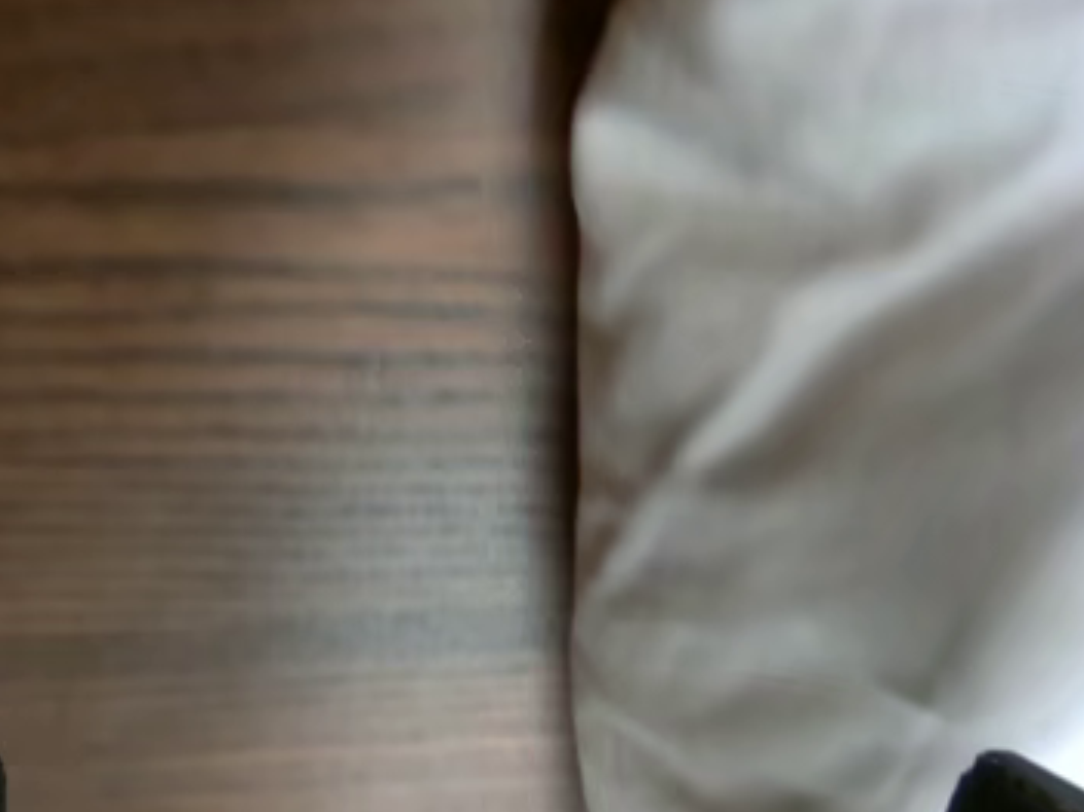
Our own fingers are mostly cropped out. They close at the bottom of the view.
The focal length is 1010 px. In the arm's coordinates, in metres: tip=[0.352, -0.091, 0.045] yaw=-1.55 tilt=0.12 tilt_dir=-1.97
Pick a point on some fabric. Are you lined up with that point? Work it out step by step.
Fabric: pixel (1023, 125)
Going straight down, the gripper lands at: (433, 478)
Error right in the picture ≈ 0.076 m
Error up in the picture ≈ 0.049 m
Picture right, in the arm's axes = (cos(yaw), sin(yaw)) = (cos(-1.55), sin(-1.55)) = (0.021, -1.000)
Picture up, in the arm's axes = (-sin(yaw), cos(yaw)) = (1.000, 0.021)
Move = error right * picture right + error up * picture up = 0.076 * (0.021, -1.000) + 0.049 * (1.000, 0.021) = (0.051, -0.075) m
Goal = tip + move = (0.352, -0.091) + (0.051, -0.075) = (0.403, -0.166) m
Length of the move = sqrt(0.051^2 + (-0.075)^2) = 0.091 m
Lined up (within 0.02 m)? 0.091 >= 0.02, so no
